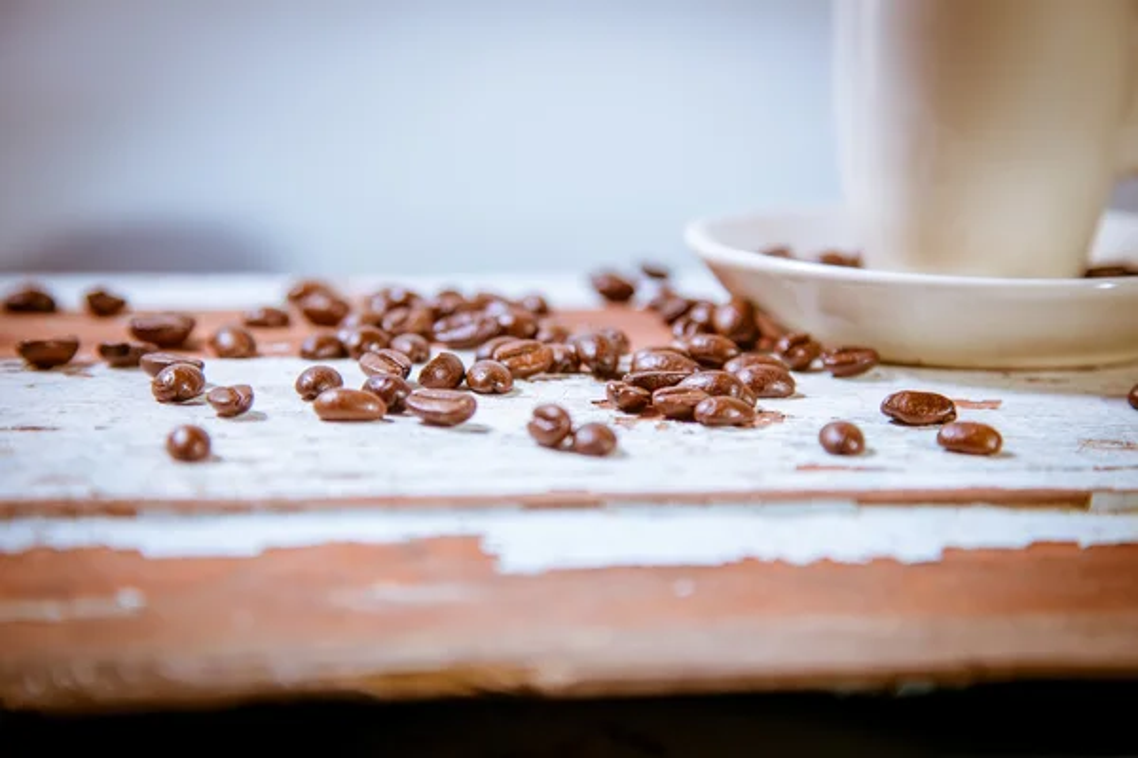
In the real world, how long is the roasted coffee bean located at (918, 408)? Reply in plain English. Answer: The longest side of the roasted coffee bean located at (918, 408) is approximately 1.2 centimeters.
